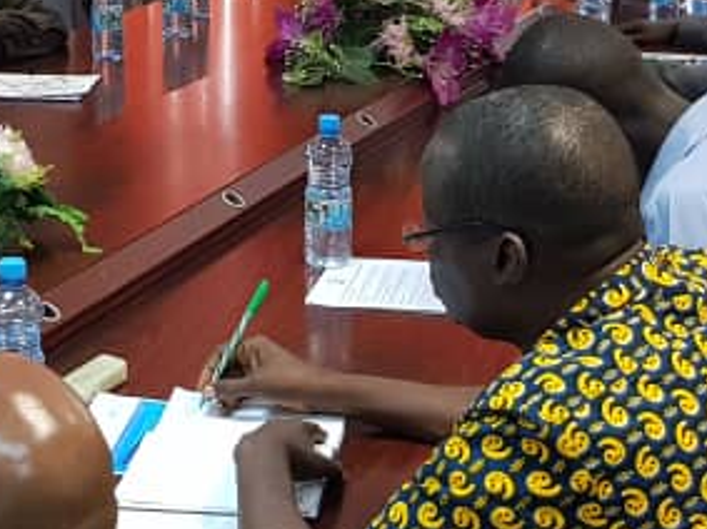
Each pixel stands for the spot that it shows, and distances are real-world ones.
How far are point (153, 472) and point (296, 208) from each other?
0.97m

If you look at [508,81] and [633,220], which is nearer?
[633,220]

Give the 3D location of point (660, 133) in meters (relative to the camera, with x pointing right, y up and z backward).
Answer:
(0.40, 0.17, -2.28)

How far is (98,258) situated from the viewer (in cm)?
232

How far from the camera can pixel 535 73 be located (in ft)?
7.45

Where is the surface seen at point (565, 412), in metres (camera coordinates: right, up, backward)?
(0.15, -0.11, -1.25)

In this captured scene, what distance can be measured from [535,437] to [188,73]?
7.41ft

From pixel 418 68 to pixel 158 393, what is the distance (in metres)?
1.49

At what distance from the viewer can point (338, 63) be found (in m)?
3.34

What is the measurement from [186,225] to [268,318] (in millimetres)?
317

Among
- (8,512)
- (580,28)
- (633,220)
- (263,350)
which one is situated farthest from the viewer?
(580,28)

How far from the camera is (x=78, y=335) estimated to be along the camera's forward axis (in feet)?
7.10

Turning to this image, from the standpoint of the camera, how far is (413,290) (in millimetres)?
2302

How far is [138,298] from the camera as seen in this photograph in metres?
2.29

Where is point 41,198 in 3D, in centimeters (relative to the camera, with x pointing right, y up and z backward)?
(-41, 9, -231)

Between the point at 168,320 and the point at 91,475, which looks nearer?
the point at 91,475

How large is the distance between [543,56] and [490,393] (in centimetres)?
106

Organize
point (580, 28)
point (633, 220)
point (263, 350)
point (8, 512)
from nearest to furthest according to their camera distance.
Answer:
point (8, 512)
point (633, 220)
point (263, 350)
point (580, 28)

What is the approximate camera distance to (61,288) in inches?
87.5

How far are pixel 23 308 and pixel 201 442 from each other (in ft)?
1.09

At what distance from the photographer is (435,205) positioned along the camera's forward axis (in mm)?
1508

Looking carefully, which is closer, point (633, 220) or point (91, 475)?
point (91, 475)

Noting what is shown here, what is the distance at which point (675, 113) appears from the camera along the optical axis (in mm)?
2305
